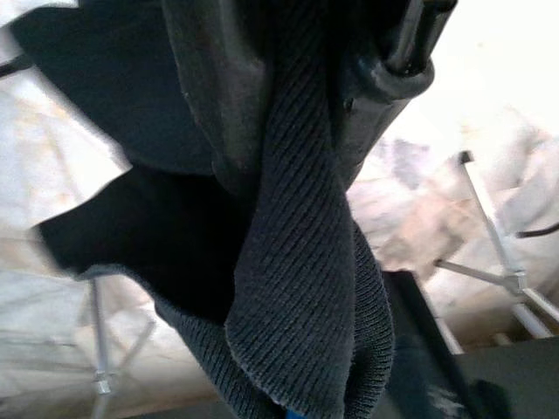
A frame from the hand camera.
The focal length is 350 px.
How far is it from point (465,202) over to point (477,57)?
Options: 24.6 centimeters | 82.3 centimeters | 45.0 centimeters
45.0 centimeters
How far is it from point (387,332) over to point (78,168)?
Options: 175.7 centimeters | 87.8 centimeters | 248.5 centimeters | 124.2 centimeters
87.8 centimeters
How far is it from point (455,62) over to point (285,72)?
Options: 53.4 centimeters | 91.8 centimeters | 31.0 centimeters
91.8 centimeters
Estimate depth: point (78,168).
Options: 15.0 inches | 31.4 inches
31.4 inches
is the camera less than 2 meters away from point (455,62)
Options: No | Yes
Yes
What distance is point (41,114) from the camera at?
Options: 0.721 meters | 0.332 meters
0.721 meters
